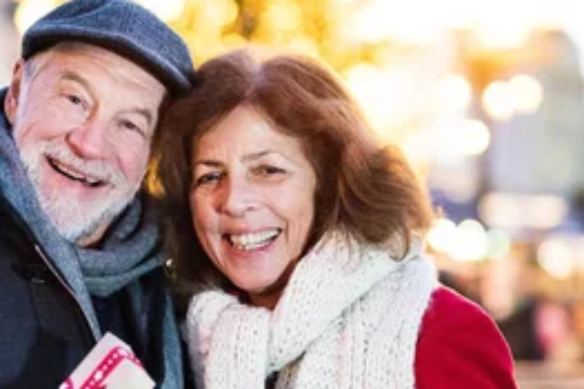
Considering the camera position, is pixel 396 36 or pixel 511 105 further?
pixel 511 105

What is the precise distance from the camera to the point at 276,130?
2.71 metres

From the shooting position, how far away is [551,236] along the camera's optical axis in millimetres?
26336

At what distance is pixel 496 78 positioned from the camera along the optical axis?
12.3 metres

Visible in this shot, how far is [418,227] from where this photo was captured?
2.76m

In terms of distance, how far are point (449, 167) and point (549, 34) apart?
4821 cm

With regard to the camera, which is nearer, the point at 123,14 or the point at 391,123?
the point at 123,14

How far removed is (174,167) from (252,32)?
4.73 m

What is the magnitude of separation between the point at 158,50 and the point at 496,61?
852 cm

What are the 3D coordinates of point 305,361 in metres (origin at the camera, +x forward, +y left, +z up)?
(2.61, -0.03, -0.34)

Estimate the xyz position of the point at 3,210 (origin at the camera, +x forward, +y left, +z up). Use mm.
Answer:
(2449, 548, -29)

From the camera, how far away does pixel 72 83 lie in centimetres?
263

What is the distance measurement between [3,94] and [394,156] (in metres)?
0.84

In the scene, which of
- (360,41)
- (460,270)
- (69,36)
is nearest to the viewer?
(69,36)

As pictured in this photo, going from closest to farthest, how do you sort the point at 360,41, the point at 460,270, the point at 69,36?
the point at 69,36
the point at 360,41
the point at 460,270

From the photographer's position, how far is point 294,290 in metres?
2.63

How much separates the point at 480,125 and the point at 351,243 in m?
9.20

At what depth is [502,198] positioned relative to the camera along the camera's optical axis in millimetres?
51466

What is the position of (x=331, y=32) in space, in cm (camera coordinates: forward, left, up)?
(754, -23, 92)

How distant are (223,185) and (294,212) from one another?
0.16 m

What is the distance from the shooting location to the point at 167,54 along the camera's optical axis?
273 cm

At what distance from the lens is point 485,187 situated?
12517mm
